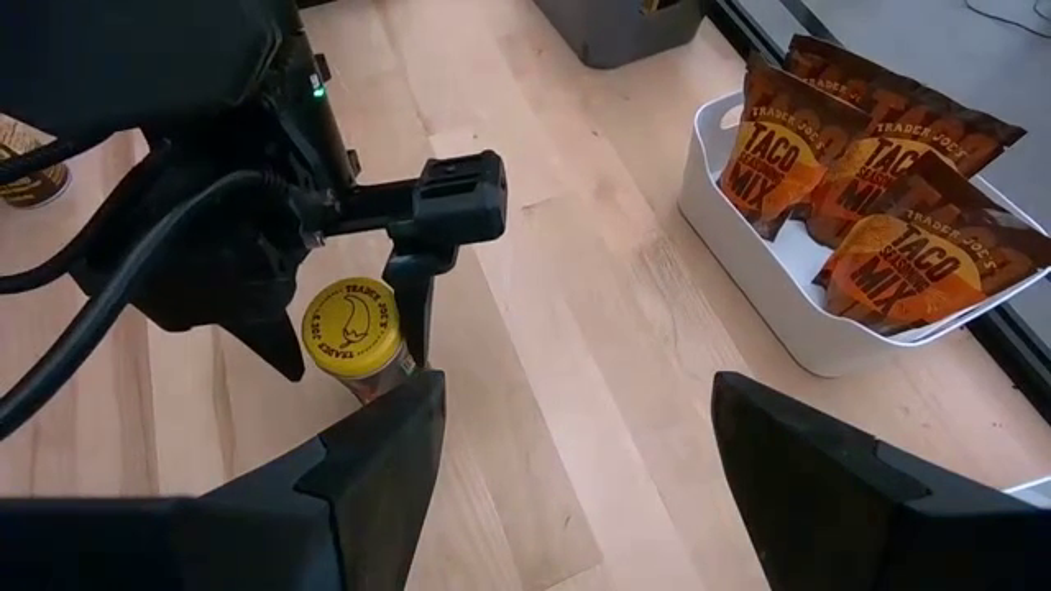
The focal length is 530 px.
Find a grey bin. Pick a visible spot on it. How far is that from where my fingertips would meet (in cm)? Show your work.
Where the fingertips would meet: pixel (579, 387), depth ≈ 10.9 cm
Grey bin: pixel (614, 33), depth ≈ 45.1 cm
Ahead = object depth − fingertip depth = 45.1 − 10.9 = 34.2 cm
Right of the fingertips ≈ 6.4 cm
Down from the fingertips ≈ -24.4 cm
Straight-line distance = √(ahead² + right² + down²) = √(34.2² + 6.4² + (-24.4)²) = 42.5 cm
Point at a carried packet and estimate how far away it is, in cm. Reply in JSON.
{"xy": [800, 125], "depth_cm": 31.4}
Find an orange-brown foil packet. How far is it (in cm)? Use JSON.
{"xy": [922, 122], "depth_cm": 30.5}
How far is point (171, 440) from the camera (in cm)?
33.2
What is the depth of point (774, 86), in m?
0.313
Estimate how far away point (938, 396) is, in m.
0.343
